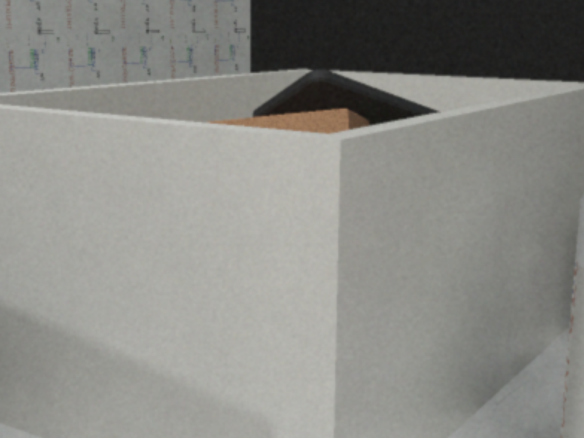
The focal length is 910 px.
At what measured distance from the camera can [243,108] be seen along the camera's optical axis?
0.709m

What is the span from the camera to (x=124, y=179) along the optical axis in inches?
16.09

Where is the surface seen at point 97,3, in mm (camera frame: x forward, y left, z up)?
(829, 176, 195)

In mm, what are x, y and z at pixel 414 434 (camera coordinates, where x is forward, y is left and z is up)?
(441, -59, -104)

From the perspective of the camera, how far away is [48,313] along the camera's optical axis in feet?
1.488

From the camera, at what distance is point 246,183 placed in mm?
372

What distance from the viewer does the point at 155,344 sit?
41.6 cm

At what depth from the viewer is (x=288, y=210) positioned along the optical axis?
0.363 m

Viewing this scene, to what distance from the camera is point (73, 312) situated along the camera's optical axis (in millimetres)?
443

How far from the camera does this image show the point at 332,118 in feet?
1.604

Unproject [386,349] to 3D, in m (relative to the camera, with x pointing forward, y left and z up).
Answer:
(0.402, -0.042, -0.057)

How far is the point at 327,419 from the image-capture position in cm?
37.1

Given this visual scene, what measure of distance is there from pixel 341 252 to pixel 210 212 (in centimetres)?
6.3

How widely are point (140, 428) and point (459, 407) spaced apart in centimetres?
17.1
